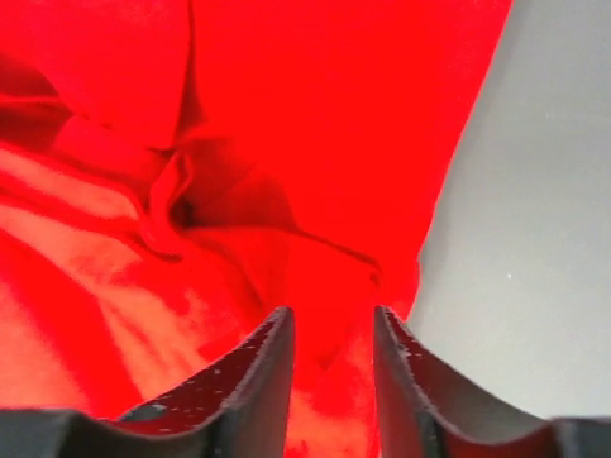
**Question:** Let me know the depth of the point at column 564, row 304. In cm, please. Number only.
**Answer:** 19.8

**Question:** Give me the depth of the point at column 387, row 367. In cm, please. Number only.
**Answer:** 10.5

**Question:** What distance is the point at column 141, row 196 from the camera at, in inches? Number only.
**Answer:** 8.0

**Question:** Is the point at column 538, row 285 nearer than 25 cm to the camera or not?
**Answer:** yes

